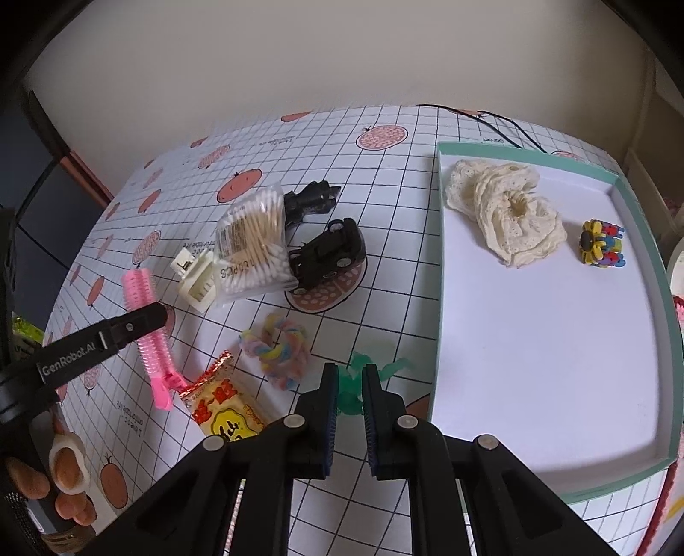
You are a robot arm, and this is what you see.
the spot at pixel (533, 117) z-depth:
289 mm
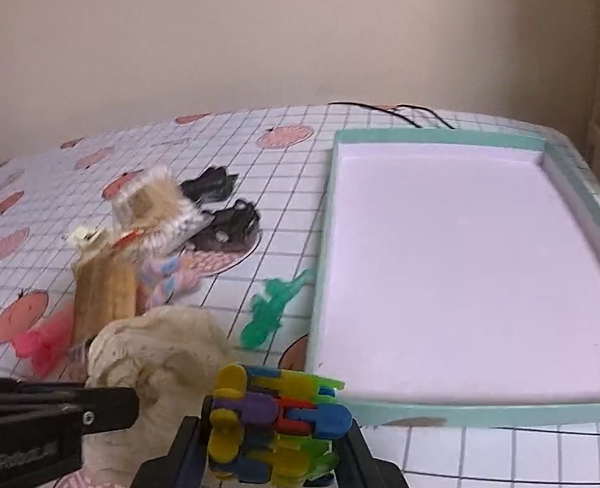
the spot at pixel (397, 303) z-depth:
234 mm
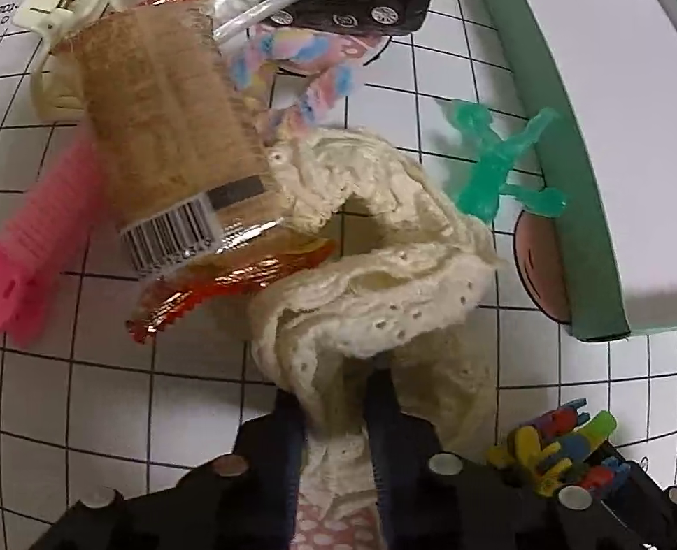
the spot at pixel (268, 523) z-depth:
67 mm
